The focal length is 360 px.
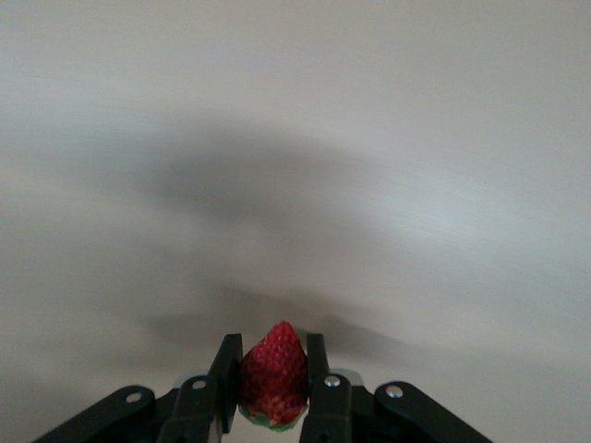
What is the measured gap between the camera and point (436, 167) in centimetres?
16.8

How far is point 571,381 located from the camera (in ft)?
0.561

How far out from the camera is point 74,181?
18.3 cm

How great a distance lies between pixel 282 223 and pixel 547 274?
12.9 cm

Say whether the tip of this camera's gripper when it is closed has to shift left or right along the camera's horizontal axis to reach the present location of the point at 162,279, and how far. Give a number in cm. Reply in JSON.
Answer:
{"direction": "left", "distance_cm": 5.9}

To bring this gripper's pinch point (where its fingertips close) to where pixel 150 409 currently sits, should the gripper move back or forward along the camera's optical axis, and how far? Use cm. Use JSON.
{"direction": "back", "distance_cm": 5.6}

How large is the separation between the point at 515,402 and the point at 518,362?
21mm

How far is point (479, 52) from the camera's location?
163 millimetres

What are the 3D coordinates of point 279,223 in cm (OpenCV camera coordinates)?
(-0.9, 0.0, 17.7)

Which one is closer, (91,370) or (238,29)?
(238,29)

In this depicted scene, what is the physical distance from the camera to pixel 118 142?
0.590 ft

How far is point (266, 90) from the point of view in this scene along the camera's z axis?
172mm

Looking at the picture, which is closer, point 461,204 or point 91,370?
point 461,204

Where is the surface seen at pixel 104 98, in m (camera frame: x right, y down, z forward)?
(-0.097, -0.063, 0.178)

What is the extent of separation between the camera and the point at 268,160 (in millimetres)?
174

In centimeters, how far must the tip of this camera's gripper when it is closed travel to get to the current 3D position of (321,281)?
4.0

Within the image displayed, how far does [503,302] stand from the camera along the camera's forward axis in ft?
0.560

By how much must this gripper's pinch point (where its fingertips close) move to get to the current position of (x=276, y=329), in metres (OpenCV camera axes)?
(0.002, -0.015, -0.016)

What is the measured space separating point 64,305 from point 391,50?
0.692 feet

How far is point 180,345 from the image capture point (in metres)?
0.186

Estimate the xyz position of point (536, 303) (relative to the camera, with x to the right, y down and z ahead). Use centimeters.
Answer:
(11.4, 3.8, 17.0)

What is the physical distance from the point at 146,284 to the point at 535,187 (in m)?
0.197

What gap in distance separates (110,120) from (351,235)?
13.4cm

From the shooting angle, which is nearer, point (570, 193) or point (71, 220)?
point (570, 193)
